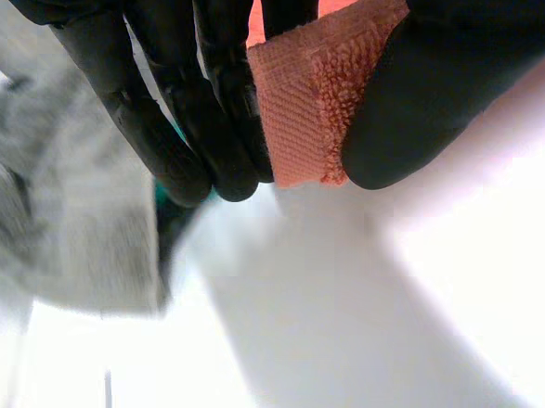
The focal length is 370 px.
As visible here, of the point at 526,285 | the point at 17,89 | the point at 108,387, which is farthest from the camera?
the point at 17,89

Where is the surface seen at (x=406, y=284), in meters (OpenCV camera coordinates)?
(0.063, 0.038, 0.171)

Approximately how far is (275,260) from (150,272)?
0.08 metres

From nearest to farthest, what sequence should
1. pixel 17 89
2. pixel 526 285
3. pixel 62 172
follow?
pixel 526 285
pixel 62 172
pixel 17 89

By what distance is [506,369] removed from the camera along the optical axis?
0.444 feet

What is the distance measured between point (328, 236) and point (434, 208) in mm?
58

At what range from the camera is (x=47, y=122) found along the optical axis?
1.170ft

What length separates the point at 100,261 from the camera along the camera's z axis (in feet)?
0.77

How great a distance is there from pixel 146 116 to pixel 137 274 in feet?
0.45

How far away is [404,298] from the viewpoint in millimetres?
167

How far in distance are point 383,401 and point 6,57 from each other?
681mm

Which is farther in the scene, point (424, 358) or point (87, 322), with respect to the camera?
point (87, 322)

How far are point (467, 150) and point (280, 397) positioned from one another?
0.509ft

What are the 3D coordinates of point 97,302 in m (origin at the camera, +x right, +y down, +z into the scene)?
(-0.113, 0.064, 0.236)

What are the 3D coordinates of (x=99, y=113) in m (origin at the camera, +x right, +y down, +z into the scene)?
(-0.149, -0.078, 0.314)

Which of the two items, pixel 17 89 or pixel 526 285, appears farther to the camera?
pixel 17 89

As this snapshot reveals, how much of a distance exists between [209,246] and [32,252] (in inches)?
6.09

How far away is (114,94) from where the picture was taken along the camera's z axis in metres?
0.12

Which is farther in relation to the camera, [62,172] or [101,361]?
[62,172]

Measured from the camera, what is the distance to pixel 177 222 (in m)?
0.26

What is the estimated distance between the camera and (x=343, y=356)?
0.17 meters

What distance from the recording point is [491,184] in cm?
17.4

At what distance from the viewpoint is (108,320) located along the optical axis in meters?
0.23
